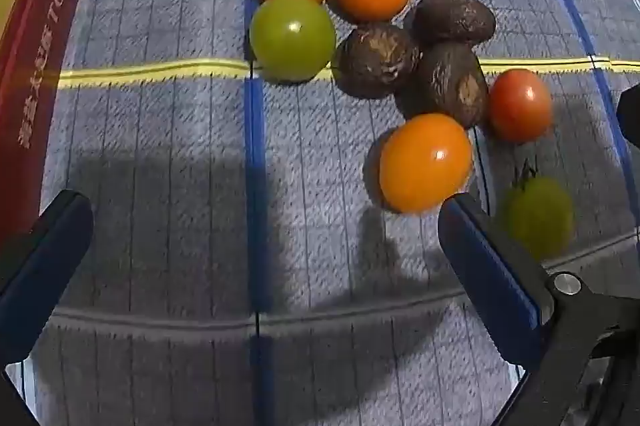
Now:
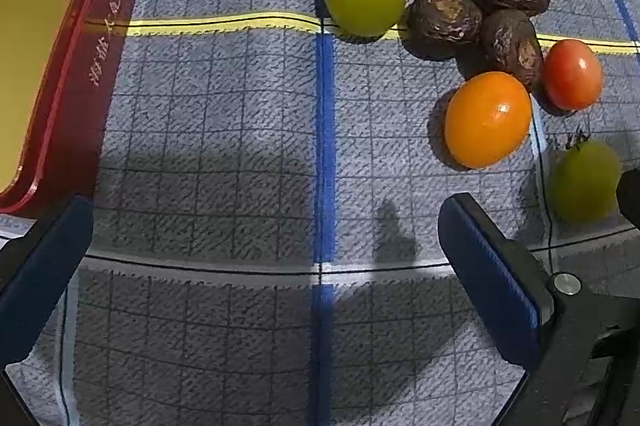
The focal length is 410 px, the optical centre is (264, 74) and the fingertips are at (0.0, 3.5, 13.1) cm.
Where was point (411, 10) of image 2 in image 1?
[344, 48]
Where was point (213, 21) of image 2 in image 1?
[141, 70]
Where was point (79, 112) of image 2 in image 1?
[11, 173]
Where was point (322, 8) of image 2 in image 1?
[250, 51]
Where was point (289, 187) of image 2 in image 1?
[220, 242]
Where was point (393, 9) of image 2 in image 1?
[321, 52]
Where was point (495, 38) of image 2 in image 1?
[432, 77]
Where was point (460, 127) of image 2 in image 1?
[395, 173]
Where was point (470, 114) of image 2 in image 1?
[405, 160]
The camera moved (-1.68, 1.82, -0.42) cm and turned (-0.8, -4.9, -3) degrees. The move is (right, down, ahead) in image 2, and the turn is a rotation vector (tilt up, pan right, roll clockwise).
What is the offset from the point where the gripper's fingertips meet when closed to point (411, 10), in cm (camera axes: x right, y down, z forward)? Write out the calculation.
Same point in image 1: (344, 48)
Lens distortion: too large to triangulate
Estimated depth ≈ 17.4 cm
Right of the camera ≈ 6.6 cm
Down from the camera ≈ -2.9 cm
Offset = (right, down, depth) − fingertips = (6.6, -2.9, 17.4) − (0.0, 3.5, 13.1) = (6.6, -6.4, 4.3) cm
Would closing now pinch that exact spot? no
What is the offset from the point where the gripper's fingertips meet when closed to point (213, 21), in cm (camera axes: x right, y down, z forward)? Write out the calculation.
Same point in image 1: (141, 70)
Lens distortion: small
Without the rotation = (141, 70) rotated by (0.8, 4.9, 3) degrees = (179, 59)
Shift in y = 59 − 21 = 38 px
Pixels from centre = 59 − 74 = -15 px
Depth = (focal length × move down − pixels from centre × move ahead) / shift = (410 × 1.82 − (-15) × (-0.42)) / 38 = (746.2 − 6.3) / 38 = 739.9 / 38 = 19.5 cm
Right of the camera = (x − centre x) × depth / focal length = (213 − 264) × 19.5 / 410 = -2.4 cm
Down from the camera = (y − centre y) × depth / focal length = (21 − 74) × 19.5 / 410 = -2.5 cm
Offset = (right, down, depth) − fingertips = (-2.4, -2.5, 19.5) − (0.0, 3.5, 13.1) = (-2.4, -6.0, 6.4) cm
Would closing now pinch that exact spot? no
